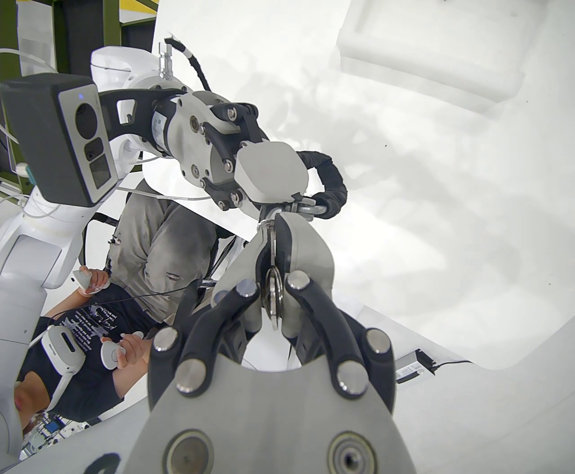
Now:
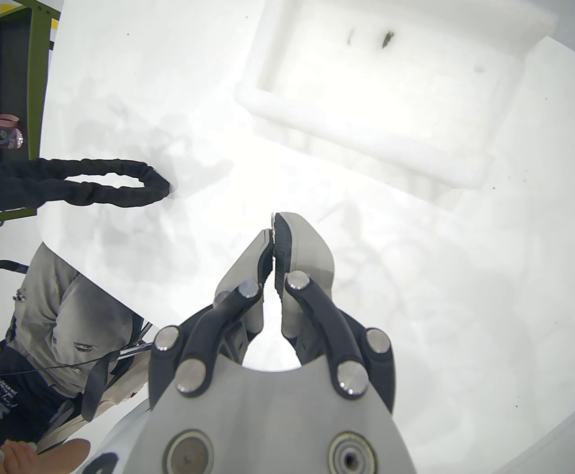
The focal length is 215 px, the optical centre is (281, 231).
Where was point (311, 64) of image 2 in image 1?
[390, 13]
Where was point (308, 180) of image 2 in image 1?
[385, 104]
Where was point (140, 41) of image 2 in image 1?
[244, 3]
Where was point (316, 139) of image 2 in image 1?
[392, 71]
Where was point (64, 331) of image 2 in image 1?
[157, 264]
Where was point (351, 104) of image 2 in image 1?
[421, 41]
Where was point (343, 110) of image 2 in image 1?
[415, 46]
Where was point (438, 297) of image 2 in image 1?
[485, 190]
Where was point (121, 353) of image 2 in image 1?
[202, 282]
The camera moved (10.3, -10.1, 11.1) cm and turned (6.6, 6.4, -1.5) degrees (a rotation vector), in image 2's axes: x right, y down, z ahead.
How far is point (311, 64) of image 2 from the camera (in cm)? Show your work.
Match in image 1: (390, 13)
Lens distortion: too large to triangulate
Depth ≈ 22.2 cm
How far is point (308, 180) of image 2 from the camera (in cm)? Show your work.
Match in image 1: (385, 104)
Lens distortion: too large to triangulate
Depth ≈ 26.5 cm
